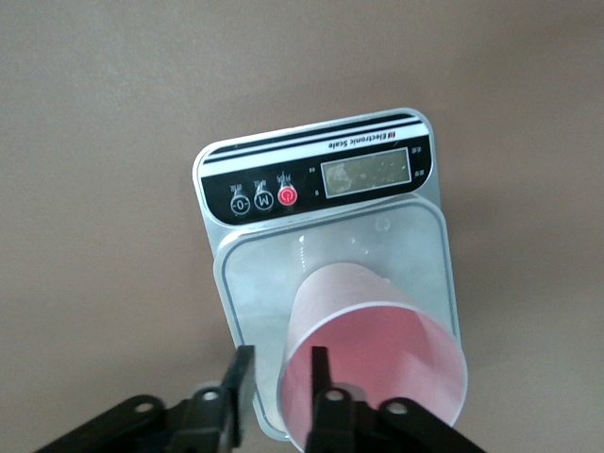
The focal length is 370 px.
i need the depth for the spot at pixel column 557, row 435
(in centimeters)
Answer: From where the picture was taken, the spot at pixel column 557, row 435 is about 31.6 cm away.
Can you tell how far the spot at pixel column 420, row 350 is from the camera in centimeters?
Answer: The depth of the spot at pixel column 420, row 350 is 19.3 cm.
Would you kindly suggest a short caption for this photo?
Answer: Gripper reaching for a cup on a scale
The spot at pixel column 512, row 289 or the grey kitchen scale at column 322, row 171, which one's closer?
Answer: Between the grey kitchen scale at column 322, row 171 and the spot at pixel column 512, row 289, the lens is nearest to the grey kitchen scale at column 322, row 171.
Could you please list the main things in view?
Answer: A scale, a cup and black gripper fingers
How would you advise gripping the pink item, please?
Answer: Gently, by its wall, without crushing it
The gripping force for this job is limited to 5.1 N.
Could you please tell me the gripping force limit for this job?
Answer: 5.1 N
